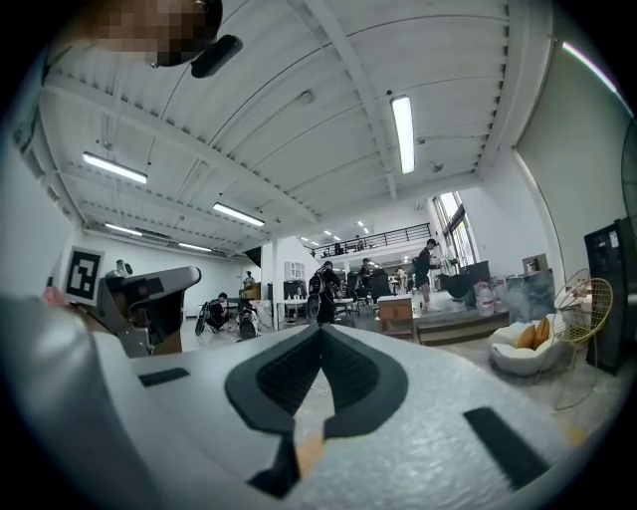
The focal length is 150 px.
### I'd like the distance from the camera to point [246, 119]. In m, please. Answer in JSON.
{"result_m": 1.277}

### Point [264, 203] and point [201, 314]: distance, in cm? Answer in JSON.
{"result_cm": 312.4}

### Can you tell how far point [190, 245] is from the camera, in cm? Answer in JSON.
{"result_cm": 432.8}

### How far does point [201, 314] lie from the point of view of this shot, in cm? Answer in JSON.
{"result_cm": 296.0}

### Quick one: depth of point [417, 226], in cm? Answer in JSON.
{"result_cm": 561.5}

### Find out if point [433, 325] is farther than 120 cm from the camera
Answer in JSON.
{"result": true}

